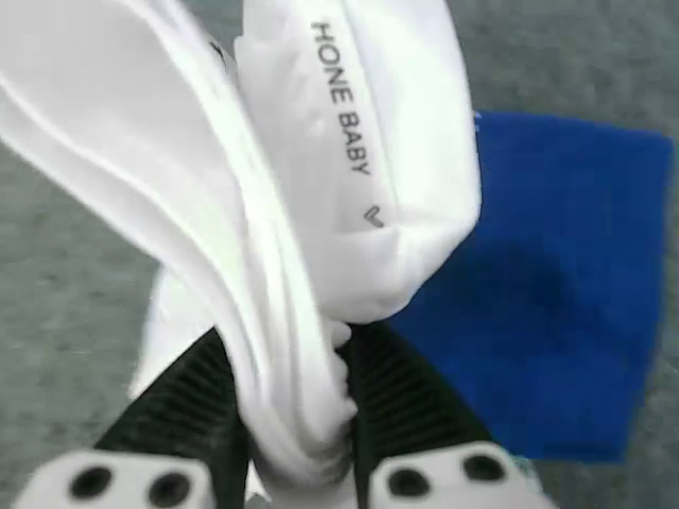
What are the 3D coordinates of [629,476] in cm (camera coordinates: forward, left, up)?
(23.4, -14.5, -11.2)

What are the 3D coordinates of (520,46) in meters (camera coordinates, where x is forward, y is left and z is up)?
(0.244, -0.094, 0.102)

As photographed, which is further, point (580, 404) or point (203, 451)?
point (580, 404)

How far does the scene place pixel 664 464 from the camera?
0.235 metres

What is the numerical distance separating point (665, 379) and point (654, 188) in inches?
3.76

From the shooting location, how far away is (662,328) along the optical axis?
0.237m

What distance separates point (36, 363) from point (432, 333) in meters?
0.190

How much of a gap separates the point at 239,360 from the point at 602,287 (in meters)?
0.181

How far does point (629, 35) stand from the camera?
0.244 meters

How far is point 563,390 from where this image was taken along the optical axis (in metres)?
0.214

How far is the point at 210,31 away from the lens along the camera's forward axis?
0.795 ft

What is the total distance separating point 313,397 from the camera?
0.321 ft

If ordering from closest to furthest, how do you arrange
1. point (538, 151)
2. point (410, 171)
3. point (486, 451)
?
point (486, 451), point (410, 171), point (538, 151)

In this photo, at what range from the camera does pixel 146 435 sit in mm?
84

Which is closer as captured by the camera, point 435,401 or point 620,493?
point 435,401

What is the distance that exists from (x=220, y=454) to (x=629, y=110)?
10.00 inches

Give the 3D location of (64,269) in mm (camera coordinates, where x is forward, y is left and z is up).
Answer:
(236, 131, -11)

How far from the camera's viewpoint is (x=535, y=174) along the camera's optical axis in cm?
21.2

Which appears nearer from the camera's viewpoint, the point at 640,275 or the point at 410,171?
the point at 410,171

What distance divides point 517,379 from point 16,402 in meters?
0.237

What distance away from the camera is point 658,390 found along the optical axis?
23.6cm

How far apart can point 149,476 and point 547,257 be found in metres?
0.188

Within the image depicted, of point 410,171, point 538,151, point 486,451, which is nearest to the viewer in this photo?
point 486,451
